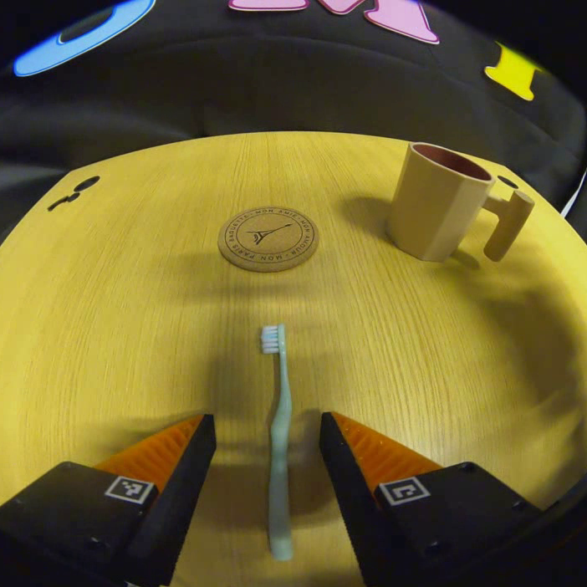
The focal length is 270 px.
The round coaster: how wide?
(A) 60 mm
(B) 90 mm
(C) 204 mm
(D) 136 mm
B
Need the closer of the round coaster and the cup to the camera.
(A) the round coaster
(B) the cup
B
